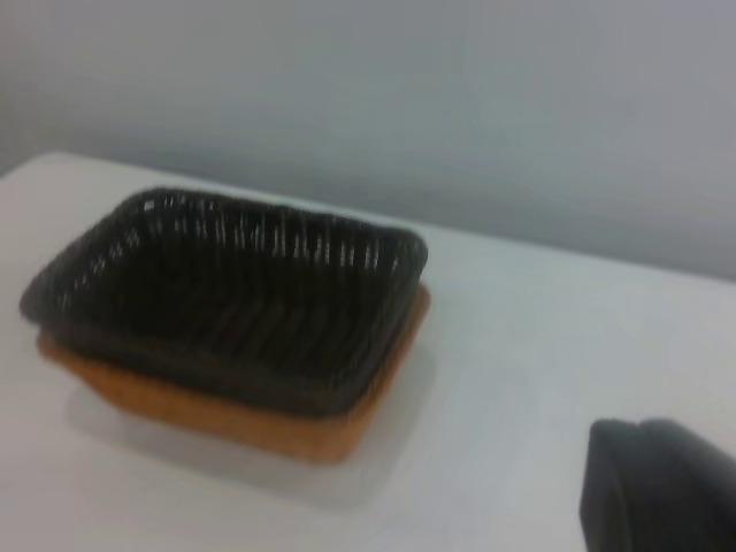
Give me the depth of pixel (182, 511).
Answer: 53.8 cm
Give me the depth of pixel (679, 506).
Answer: 9.5 cm
Give me the depth of pixel (644, 487).
Answer: 10.0 cm
Give me the depth of pixel (593, 43).
Answer: 73.0 cm
Give me the depth of pixel (435, 50).
Answer: 79.1 cm
Give me the depth of pixel (714, 76).
Answer: 71.1 cm
Camera-to-pixel (231, 429) range?
Answer: 54.8 cm
